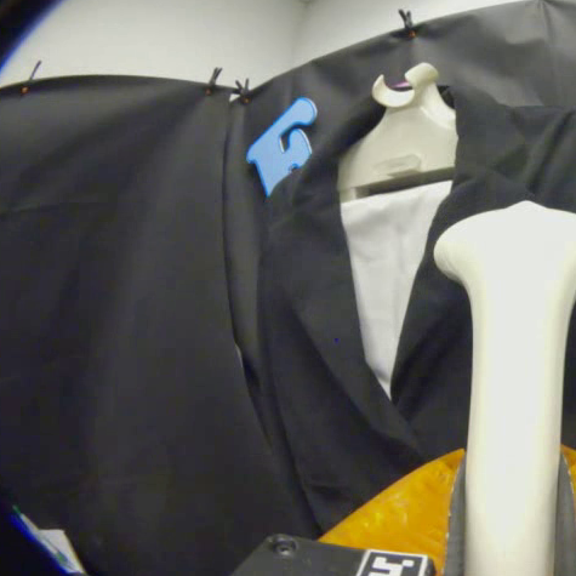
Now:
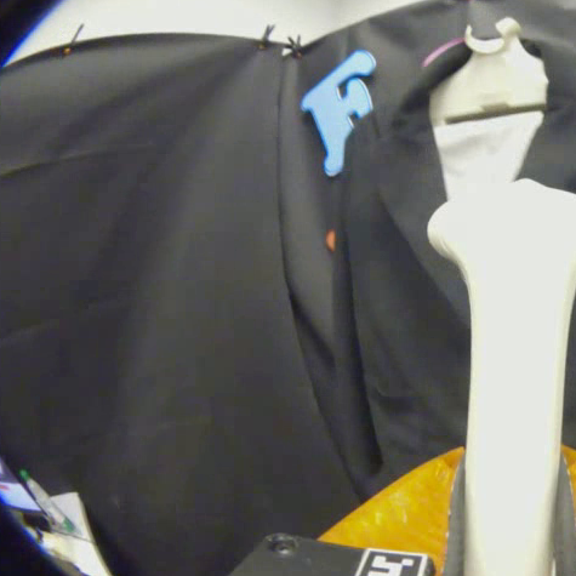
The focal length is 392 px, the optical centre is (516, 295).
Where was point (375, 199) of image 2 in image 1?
[283, 284]
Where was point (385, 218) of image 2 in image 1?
[289, 307]
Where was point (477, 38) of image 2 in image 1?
[391, 89]
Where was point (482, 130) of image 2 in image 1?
[388, 205]
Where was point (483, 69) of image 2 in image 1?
[395, 128]
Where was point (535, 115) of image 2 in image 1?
[444, 186]
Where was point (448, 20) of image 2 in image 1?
[391, 60]
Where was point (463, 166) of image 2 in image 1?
[371, 249]
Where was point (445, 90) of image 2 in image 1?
[354, 155]
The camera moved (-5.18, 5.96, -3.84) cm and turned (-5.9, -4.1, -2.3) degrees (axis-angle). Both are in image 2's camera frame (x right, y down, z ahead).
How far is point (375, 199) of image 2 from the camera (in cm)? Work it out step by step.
Match in image 1: (283, 284)
Lens distortion: too large to triangulate
Depth ≈ 37.6 cm
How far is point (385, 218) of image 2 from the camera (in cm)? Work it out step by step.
Match in image 1: (289, 307)
Lens distortion: too large to triangulate
Depth ≈ 37.6 cm
